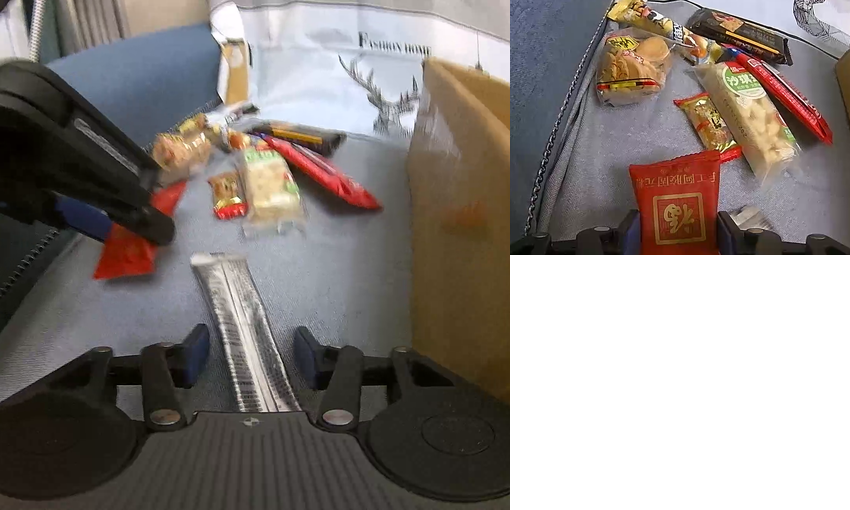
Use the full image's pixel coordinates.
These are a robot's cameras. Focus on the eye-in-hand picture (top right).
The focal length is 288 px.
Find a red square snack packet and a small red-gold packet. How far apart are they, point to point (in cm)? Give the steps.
Red square snack packet: pixel (678, 219), depth ≈ 14.2 cm
Small red-gold packet: pixel (707, 122), depth ≈ 23.0 cm
Offset in the image plane ≈ 6.1 cm
Depth offset = 23.0 - 14.2 = 8.8 cm
Straight-line distance = sqrt(offset in the image plane^2 + depth offset^2) = sqrt(6.1^2 + 8.8^2) = 10.7 cm
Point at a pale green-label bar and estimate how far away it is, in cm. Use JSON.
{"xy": [750, 114], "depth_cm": 22.6}
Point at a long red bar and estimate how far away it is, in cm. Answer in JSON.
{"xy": [788, 95], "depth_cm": 24.3}
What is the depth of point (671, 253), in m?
0.138
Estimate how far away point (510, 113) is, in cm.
11.1
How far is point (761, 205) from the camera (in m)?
0.219
